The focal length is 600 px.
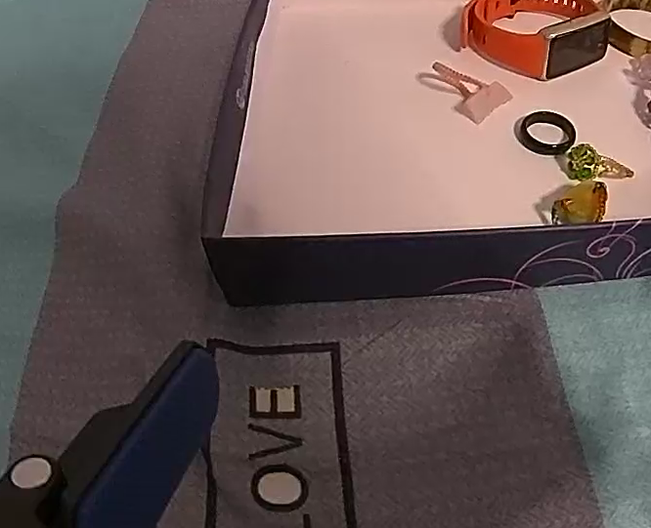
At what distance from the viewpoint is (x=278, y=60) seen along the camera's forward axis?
0.861 ft

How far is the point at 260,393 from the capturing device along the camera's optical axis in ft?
0.557

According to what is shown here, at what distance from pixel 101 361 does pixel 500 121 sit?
17.3 centimetres

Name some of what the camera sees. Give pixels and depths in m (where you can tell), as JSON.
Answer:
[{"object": "orange watch", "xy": [532, 23]}, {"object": "dark tray", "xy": [581, 253], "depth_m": 0.165}]

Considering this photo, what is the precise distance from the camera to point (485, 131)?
224 millimetres

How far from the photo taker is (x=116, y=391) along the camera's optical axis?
172mm

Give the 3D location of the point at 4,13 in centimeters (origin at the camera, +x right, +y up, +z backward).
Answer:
(-22.5, 15.3, -33.8)

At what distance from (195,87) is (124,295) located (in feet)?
0.353

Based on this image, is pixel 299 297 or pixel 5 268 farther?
pixel 5 268

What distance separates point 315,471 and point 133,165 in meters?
0.139

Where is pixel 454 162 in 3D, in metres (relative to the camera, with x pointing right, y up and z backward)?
(0.047, 0.037, -0.215)

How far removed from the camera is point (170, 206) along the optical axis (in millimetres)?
214

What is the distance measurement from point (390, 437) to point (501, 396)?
33 millimetres

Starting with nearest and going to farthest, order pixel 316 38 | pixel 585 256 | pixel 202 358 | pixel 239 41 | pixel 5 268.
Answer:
pixel 202 358, pixel 585 256, pixel 5 268, pixel 239 41, pixel 316 38

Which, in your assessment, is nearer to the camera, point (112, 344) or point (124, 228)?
point (112, 344)

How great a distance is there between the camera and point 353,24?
277 mm

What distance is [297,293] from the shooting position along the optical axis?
0.181m

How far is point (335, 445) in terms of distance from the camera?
0.159m
